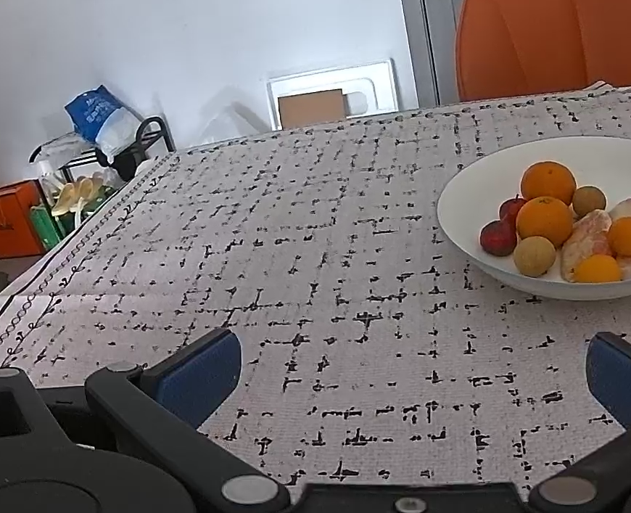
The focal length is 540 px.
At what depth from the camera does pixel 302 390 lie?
312mm

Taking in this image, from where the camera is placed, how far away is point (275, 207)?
20.17 inches

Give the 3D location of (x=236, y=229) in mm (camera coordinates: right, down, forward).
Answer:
(-72, -24, 493)

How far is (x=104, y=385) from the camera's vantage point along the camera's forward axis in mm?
87

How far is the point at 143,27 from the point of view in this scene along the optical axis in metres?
1.914

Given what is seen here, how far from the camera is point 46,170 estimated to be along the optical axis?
2067mm

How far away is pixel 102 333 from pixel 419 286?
251 mm

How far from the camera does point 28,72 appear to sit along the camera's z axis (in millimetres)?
2106

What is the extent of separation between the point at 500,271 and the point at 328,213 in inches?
8.31

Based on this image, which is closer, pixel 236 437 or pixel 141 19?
pixel 236 437

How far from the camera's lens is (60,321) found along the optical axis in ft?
1.448

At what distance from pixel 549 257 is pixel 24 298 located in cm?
47.6

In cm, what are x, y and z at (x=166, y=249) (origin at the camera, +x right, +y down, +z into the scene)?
(-14.0, -0.4, 49.5)

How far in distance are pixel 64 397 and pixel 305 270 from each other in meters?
0.332

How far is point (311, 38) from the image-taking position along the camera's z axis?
5.973 feet

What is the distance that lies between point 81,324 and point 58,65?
2074 millimetres

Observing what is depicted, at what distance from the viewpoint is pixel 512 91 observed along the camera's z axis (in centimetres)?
79.8

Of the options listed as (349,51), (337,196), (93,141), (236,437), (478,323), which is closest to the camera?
(236,437)

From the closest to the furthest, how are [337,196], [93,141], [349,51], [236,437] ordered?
[236,437] → [337,196] → [349,51] → [93,141]

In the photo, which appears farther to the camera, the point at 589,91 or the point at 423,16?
the point at 423,16

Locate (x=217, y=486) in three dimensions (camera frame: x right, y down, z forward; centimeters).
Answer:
(-1.3, 2.8, 6.2)

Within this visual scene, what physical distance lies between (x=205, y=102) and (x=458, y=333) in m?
1.911
